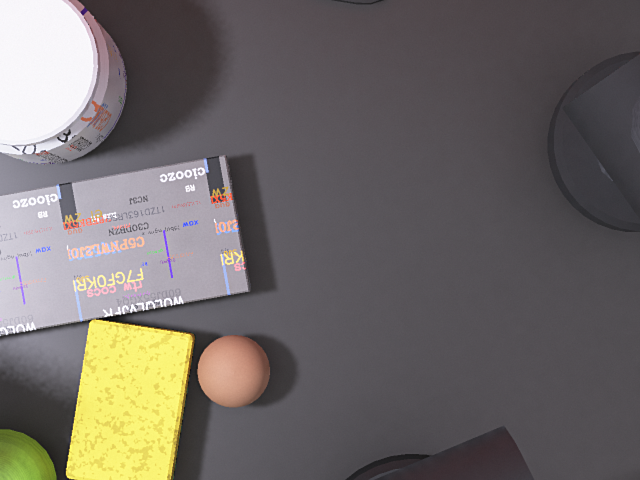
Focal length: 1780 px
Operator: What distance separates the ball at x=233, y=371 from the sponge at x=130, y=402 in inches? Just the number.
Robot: 2.4
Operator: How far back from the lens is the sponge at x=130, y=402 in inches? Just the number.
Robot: 38.0
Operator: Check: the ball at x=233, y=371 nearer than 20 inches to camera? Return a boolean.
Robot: False
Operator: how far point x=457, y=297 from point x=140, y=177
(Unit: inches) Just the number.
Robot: 7.4
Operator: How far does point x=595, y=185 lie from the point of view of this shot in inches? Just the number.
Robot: 37.9
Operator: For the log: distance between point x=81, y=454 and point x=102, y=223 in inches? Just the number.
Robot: 5.0
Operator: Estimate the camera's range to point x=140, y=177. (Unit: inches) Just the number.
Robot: 38.2
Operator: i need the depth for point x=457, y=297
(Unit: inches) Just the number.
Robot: 39.2
